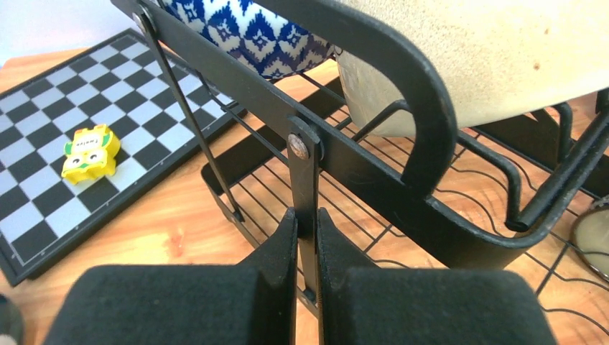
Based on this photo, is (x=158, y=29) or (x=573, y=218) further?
(x=573, y=218)

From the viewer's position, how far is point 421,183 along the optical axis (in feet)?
0.246

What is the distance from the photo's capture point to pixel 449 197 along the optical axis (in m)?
0.341

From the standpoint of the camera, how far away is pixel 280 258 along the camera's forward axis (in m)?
0.085

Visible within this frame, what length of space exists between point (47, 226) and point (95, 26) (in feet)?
1.256

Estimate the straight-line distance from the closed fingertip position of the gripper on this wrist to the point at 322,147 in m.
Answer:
0.061

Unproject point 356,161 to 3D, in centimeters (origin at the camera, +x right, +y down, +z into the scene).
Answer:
(1.3, -0.4, 8.8)

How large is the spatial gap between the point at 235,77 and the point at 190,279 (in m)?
0.087

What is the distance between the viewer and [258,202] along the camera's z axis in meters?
0.348

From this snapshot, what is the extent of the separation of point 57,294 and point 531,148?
53.7 cm

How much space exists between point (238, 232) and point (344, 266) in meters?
0.268

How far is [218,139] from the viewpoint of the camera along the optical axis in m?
0.406

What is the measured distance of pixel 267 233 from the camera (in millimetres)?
328

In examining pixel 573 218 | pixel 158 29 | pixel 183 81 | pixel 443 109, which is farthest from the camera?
pixel 183 81

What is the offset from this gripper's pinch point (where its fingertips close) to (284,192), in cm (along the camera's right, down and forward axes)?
(-2.8, 0.1, 20.7)

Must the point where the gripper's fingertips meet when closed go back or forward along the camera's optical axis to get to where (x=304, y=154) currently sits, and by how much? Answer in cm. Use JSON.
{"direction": "back", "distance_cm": 5.3}

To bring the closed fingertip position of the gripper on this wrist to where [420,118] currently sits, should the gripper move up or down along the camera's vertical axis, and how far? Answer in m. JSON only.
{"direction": "up", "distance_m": 0.031}

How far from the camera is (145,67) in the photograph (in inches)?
18.64

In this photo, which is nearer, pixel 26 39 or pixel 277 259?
pixel 277 259

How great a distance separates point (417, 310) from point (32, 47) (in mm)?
746

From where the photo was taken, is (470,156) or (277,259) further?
(470,156)

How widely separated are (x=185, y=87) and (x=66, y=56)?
0.277 meters

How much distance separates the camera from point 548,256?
29.8 cm

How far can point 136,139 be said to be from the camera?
1.272 ft

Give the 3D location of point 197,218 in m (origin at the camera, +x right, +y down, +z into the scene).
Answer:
(-0.125, 0.047, 0.343)

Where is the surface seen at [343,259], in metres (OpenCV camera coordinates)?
(0.009, 0.023, 0.084)

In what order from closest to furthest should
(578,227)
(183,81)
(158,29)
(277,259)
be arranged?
(277,259)
(158,29)
(578,227)
(183,81)
